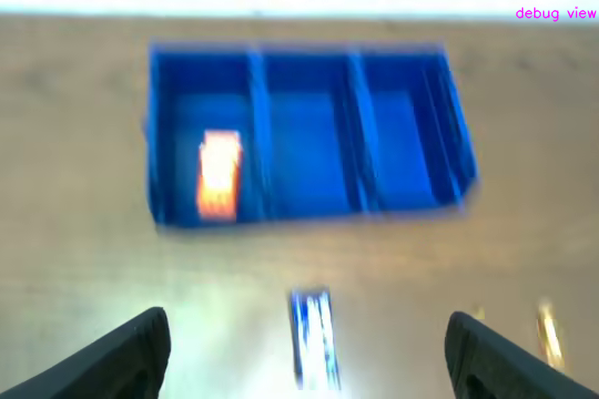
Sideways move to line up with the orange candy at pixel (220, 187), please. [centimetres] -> 9.0 centimetres left
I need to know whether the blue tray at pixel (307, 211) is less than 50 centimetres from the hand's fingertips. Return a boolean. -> true
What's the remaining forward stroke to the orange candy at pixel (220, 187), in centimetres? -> around 23.4 centimetres
